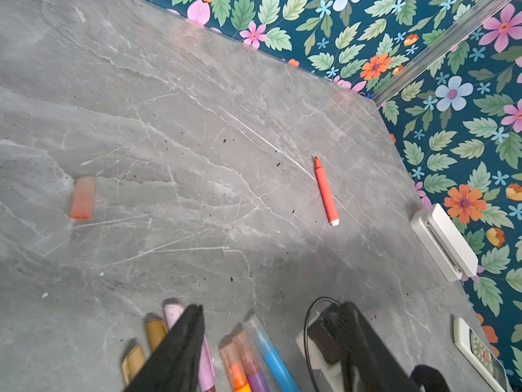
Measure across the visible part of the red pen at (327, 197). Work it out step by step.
True span ≈ 12.0 cm
Endpoints: (315, 157), (335, 225)
Apparent span = √((335 - 315)² + (225 - 157)²) = 71 px
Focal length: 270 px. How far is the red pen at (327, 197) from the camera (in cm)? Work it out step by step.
Depth = focal length × true span / apparent span = 270 × 12.0 / 71 = 45.6 cm
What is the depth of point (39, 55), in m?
0.306
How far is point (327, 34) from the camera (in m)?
0.635
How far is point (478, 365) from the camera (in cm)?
48.2
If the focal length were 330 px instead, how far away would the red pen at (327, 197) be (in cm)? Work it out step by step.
Depth = focal length × true span / apparent span = 330 × 12.0 / 71 = 55.8 cm
